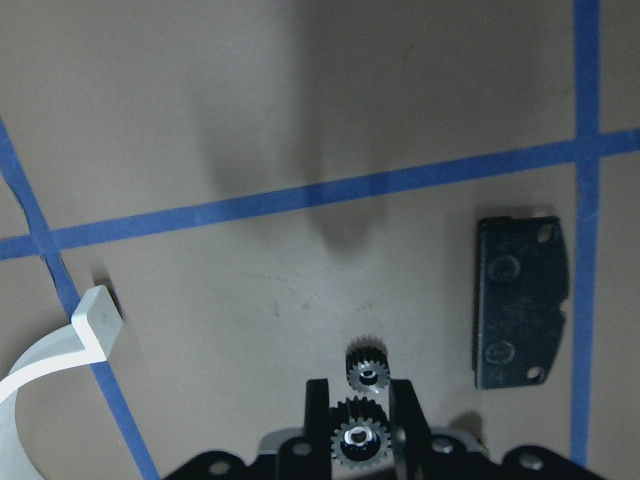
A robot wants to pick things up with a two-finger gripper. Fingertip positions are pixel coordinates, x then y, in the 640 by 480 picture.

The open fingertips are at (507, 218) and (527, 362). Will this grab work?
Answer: No

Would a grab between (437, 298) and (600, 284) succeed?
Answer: Yes

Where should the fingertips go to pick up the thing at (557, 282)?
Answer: [[426, 310], [609, 298]]

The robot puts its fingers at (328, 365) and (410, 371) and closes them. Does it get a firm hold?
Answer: No

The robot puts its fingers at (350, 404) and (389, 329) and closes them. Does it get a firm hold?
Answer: Yes

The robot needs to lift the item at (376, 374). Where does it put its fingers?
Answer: [[354, 399], [386, 335]]

